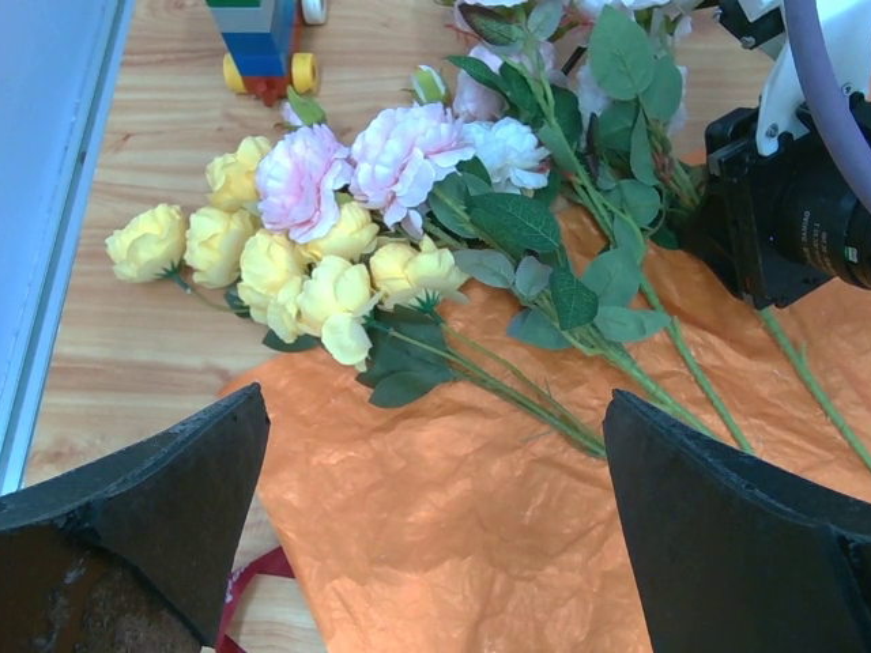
> For someone looking through this camera's viewfinder, is the toy block car at (267, 67) on their right or left?
Left
> If this image were spun half a turn, would the gripper appear left of the toy block car at (267, 67)?
Yes
